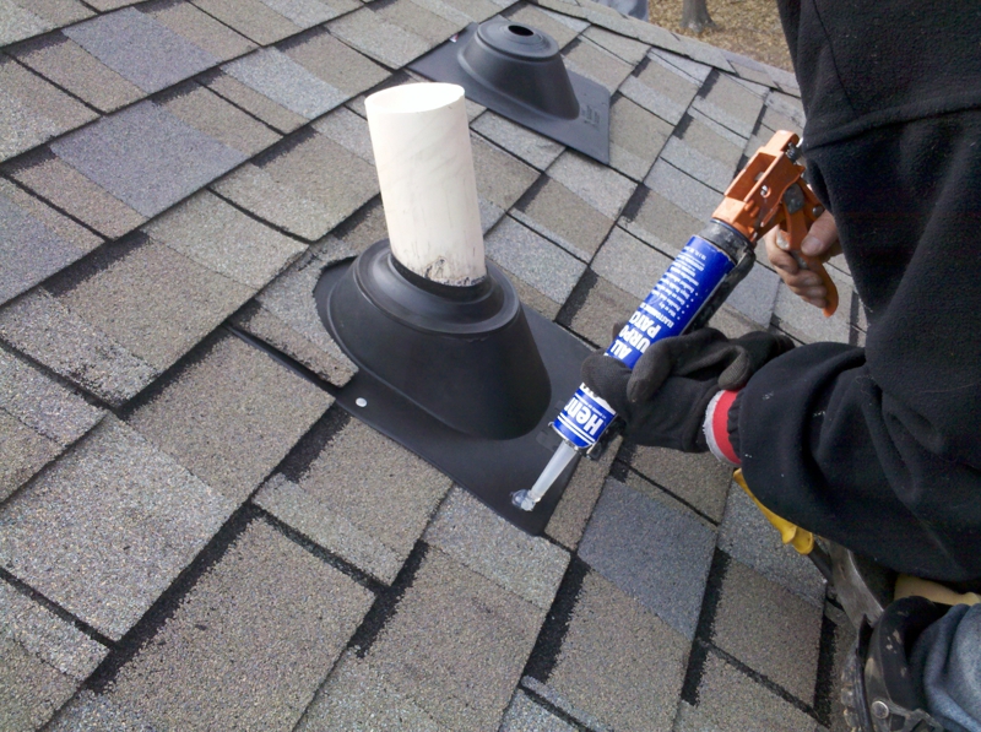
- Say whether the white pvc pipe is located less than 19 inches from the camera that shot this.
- No.
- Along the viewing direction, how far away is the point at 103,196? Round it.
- 31 inches.
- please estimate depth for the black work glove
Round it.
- 32 inches.
